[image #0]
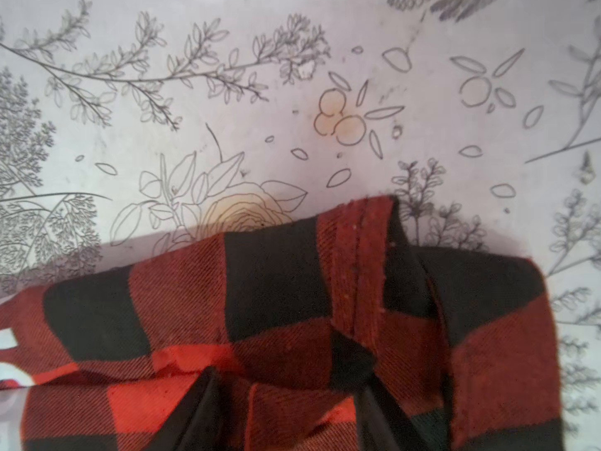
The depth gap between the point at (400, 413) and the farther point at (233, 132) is 0.021 meters.
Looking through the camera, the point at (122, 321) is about 0.096 meters away.
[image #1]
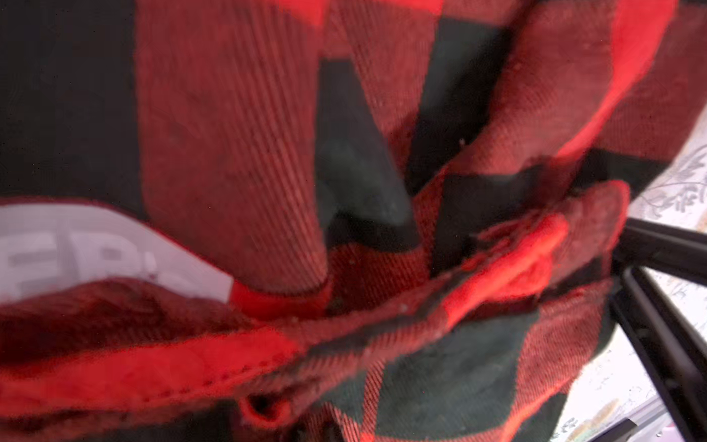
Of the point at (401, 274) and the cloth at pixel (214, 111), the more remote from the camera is the point at (401, 274).
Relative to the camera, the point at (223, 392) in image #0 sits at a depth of 0.090 meters.
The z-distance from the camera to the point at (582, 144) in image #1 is 0.099 meters.
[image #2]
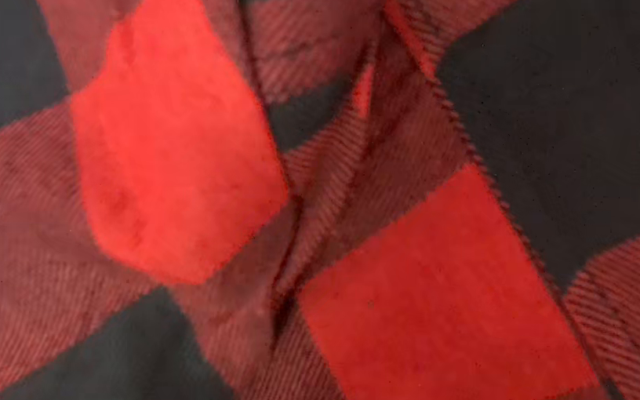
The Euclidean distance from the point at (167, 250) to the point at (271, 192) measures 0.021 meters.
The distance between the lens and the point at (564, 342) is 0.087 meters.
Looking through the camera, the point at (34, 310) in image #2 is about 0.105 meters away.
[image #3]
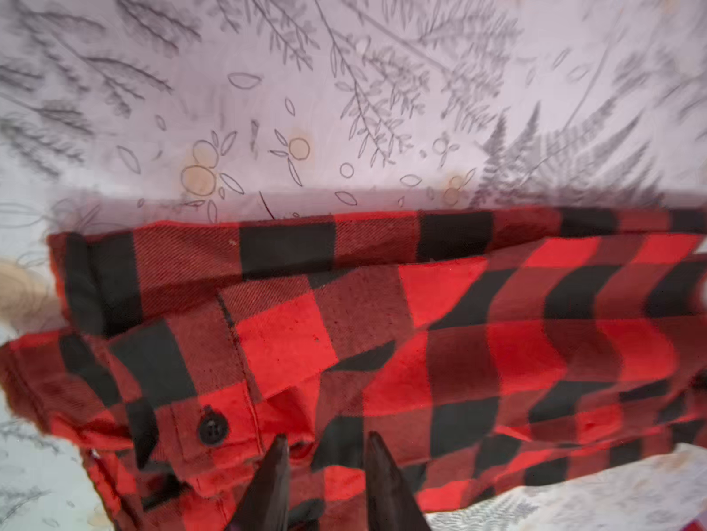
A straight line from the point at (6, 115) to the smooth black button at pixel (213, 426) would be 0.126 meters long.
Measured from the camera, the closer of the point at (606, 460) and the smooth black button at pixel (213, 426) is the smooth black button at pixel (213, 426).
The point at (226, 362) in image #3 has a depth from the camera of 0.116 meters.
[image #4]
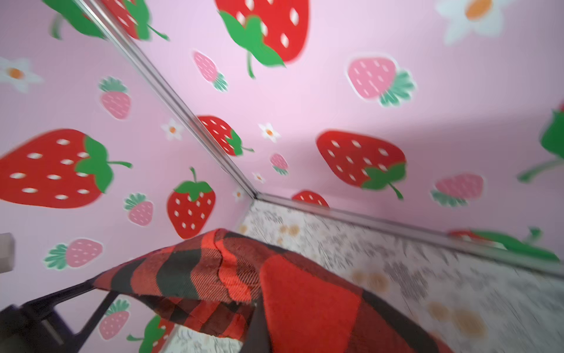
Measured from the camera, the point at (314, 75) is 0.340 meters away.
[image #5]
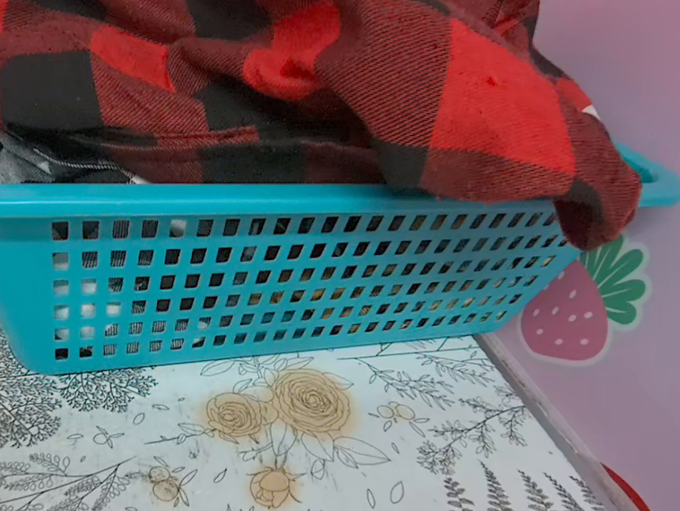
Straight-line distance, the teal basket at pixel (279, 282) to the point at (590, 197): 0.117 meters.
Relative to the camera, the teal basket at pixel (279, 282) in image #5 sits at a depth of 0.250 meters.
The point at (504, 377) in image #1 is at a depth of 0.100 meters.
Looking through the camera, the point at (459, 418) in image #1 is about 0.097 meters away.
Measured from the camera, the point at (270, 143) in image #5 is 0.227 meters away.
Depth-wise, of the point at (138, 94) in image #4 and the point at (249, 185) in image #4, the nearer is the point at (138, 94) in image #4.
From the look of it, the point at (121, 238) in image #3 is 0.103 meters from the camera.
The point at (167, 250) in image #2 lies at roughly 0.096 meters from the camera.
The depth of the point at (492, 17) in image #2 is 0.089 meters.
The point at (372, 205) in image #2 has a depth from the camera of 0.099 meters.
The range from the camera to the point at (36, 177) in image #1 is 0.047 meters.
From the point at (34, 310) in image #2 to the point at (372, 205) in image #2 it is 0.065 meters.
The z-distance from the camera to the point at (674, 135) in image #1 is 0.113 meters.
